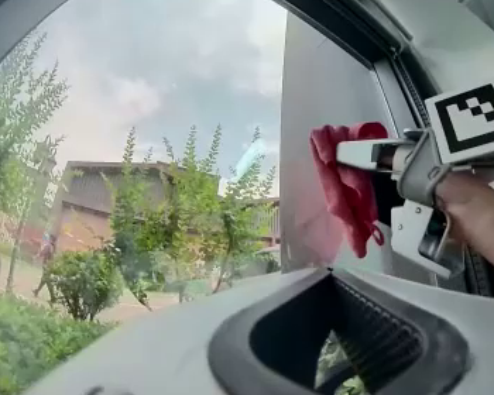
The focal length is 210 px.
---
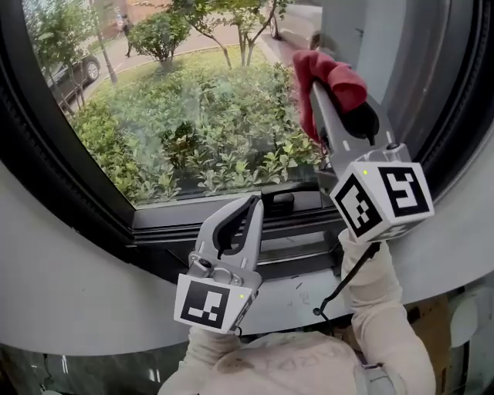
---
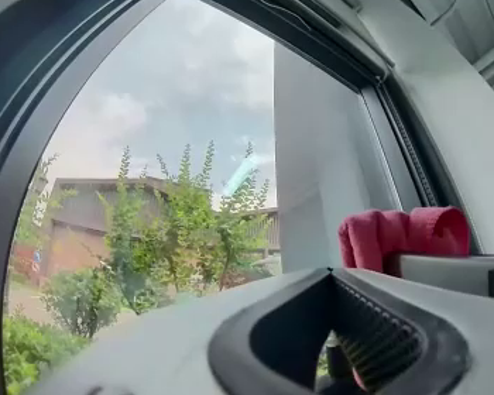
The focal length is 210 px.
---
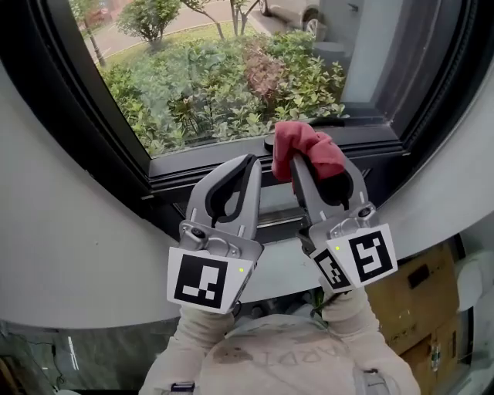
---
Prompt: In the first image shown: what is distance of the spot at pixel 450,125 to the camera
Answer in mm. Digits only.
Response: 101

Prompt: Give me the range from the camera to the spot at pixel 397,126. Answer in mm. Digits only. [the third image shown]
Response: 470

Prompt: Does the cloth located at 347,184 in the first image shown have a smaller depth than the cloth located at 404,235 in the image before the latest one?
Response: nope

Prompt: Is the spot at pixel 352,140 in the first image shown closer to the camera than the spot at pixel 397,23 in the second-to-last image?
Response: yep

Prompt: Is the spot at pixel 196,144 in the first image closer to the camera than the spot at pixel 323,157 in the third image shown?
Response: nope

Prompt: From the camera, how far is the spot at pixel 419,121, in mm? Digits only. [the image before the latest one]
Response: 443

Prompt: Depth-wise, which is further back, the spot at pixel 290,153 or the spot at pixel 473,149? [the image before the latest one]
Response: spot at pixel 290,153

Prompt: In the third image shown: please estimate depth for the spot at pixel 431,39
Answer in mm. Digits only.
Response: 401

